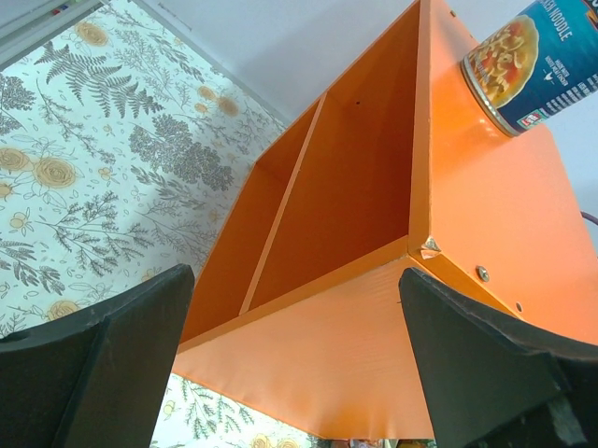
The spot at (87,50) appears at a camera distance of 0.495 meters.
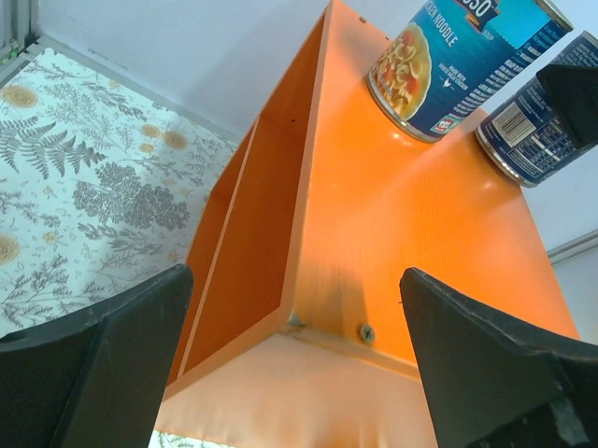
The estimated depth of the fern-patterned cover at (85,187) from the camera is 0.488 meters.
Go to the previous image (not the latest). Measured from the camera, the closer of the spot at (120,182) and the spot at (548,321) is the spot at (548,321).
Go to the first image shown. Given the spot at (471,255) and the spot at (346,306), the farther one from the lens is the spot at (346,306).
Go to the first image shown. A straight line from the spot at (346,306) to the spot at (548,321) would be 0.110 meters long.
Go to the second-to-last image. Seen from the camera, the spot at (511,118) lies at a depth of 0.285 meters.
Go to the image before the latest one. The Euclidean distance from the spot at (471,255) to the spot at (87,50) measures 0.561 meters.
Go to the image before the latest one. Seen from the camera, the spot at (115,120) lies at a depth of 0.477 meters.
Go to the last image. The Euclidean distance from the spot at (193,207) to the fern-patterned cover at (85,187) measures 0.149 meters.
